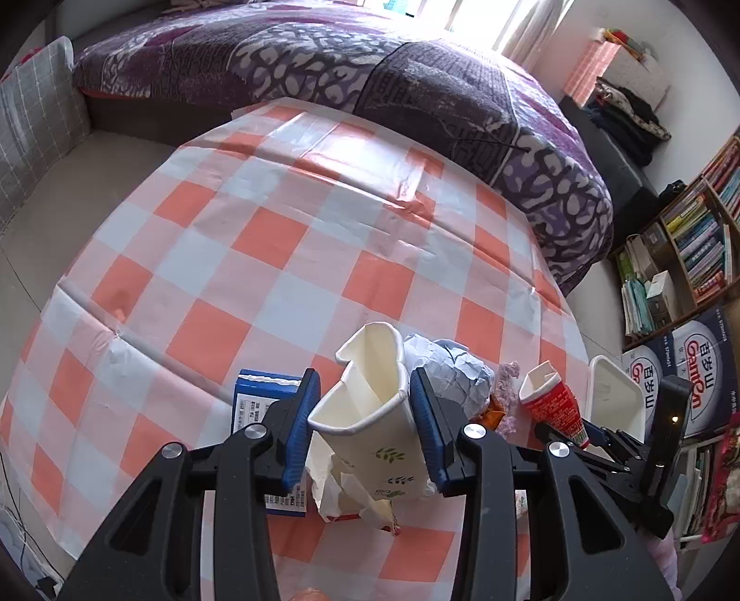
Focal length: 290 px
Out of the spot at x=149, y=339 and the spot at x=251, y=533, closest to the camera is the spot at x=251, y=533.
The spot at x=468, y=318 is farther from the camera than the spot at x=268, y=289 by 4.1 cm.
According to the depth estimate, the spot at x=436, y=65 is 40.7 cm from the camera.
